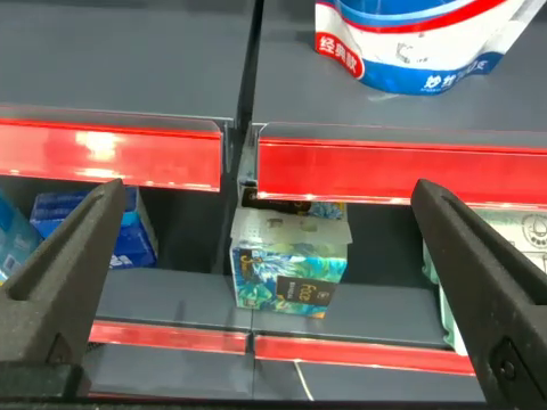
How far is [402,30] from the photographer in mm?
224

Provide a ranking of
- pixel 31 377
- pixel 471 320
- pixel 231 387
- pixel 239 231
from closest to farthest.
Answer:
pixel 31 377 < pixel 471 320 < pixel 239 231 < pixel 231 387

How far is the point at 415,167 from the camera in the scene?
0.240m

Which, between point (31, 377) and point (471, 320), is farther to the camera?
point (471, 320)

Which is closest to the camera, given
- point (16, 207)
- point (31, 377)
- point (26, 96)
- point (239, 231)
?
point (31, 377)

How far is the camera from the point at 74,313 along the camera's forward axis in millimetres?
82

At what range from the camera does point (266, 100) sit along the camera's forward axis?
0.804ft

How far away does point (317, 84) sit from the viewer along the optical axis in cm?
25.6

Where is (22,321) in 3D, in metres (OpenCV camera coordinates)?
(-0.048, 0.023, 0.067)

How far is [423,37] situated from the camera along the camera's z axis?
0.735 ft

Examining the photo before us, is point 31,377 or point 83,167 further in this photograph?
point 83,167

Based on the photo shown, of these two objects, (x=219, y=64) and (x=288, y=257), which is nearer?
(x=219, y=64)

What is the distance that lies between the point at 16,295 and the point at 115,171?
7.08 inches

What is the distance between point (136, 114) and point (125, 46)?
0.080m

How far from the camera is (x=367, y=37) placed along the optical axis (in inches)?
9.23

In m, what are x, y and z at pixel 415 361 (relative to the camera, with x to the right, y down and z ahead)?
(0.204, 0.228, 0.561)

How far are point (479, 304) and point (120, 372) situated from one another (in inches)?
36.26

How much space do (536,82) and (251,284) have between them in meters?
0.352

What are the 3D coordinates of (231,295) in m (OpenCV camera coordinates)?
(-0.066, 0.141, 0.578)

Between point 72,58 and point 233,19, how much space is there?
12.8 cm

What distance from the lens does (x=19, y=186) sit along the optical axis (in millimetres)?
544

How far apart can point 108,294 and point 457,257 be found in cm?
57.2

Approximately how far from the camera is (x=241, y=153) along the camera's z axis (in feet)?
0.812
